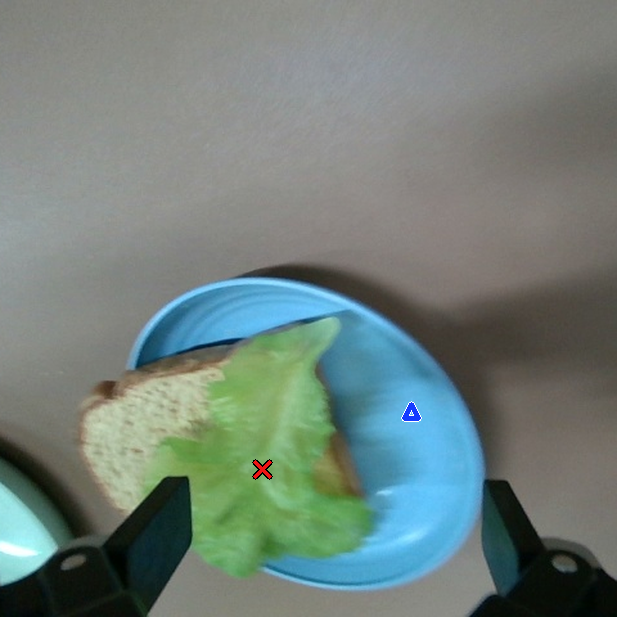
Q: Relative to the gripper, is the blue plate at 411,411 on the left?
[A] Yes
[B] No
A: B
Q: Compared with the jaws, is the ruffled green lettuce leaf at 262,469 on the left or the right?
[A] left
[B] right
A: A
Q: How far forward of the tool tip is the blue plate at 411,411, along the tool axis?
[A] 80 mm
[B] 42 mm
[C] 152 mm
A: A
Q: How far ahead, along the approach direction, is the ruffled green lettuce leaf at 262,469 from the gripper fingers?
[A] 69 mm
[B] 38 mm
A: A
